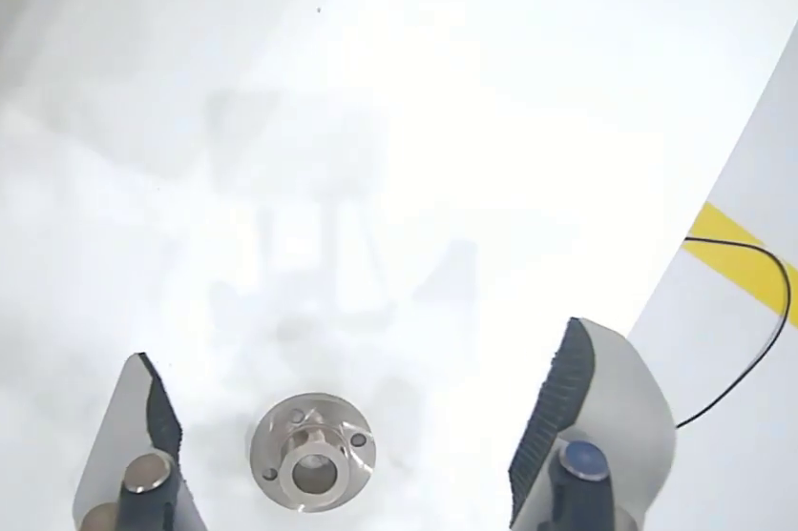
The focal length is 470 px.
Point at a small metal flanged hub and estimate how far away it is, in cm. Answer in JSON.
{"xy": [314, 446], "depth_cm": 18.6}
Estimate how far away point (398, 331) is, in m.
0.20
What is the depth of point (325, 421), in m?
0.20
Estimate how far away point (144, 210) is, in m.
0.18
